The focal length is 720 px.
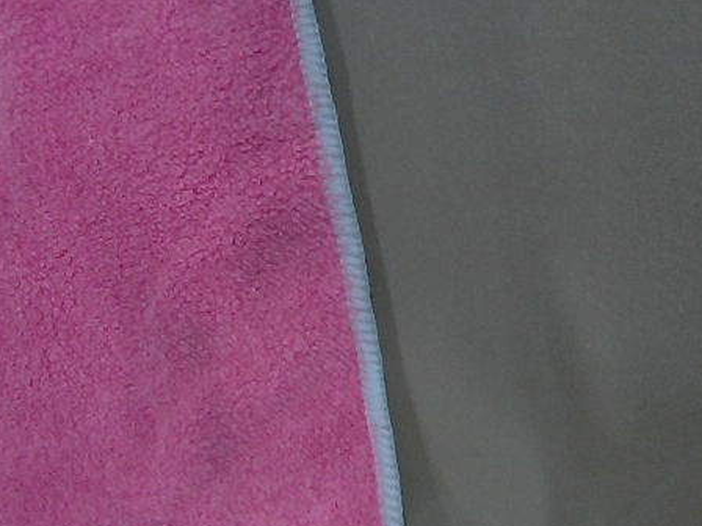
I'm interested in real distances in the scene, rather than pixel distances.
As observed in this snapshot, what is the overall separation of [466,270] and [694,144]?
0.06 m

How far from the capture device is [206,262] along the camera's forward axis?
20.1cm

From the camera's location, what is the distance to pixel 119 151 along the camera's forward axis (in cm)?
21.2

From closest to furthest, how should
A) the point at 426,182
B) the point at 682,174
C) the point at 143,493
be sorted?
the point at 682,174 → the point at 426,182 → the point at 143,493

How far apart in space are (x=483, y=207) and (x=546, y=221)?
0.050 feet

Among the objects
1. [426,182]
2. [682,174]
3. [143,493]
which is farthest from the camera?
[143,493]

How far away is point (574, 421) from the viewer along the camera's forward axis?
0.561ft

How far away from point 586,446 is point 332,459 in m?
0.07

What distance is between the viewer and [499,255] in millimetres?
176

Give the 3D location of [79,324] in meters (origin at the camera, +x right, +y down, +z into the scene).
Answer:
(-0.083, 0.019, 0.219)

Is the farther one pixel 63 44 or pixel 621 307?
pixel 63 44

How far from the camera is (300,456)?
0.637ft

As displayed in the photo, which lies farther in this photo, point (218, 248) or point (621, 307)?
point (218, 248)

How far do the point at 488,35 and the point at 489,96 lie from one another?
0.047 ft

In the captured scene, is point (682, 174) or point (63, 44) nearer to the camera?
point (682, 174)

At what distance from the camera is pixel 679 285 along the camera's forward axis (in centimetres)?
16.2

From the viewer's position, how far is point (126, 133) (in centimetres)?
21.1

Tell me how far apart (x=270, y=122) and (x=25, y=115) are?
3.33 inches

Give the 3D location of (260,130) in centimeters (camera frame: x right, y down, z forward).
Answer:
(-2.4, -3.6, 19.6)

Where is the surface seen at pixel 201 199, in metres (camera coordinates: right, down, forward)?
(-0.042, -0.018, 0.203)

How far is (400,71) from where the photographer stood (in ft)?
0.60

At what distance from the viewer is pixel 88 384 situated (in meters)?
0.22

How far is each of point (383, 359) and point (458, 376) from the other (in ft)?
0.07
